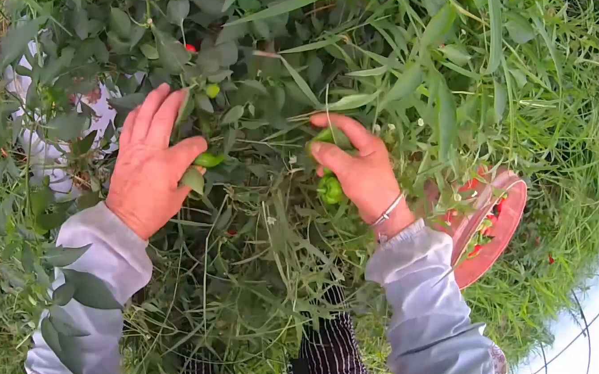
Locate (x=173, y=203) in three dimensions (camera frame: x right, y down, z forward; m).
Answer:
(-0.119, 0.017, 0.239)

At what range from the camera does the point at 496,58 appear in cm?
10.4

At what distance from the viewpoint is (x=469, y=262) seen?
64.4cm

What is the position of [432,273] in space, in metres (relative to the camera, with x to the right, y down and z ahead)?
(0.135, 0.087, 0.244)

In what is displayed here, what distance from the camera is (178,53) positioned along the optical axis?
0.653 feet

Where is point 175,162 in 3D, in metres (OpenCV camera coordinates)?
(-0.114, -0.022, 0.234)

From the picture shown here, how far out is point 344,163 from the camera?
27.3 centimetres

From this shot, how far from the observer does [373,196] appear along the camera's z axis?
0.862 feet

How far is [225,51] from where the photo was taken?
247 millimetres

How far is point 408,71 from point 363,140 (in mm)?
136

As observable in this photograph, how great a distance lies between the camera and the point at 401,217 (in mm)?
263

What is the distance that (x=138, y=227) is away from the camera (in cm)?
21.7

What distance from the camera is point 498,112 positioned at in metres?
0.242

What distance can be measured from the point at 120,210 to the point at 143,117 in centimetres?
9.3
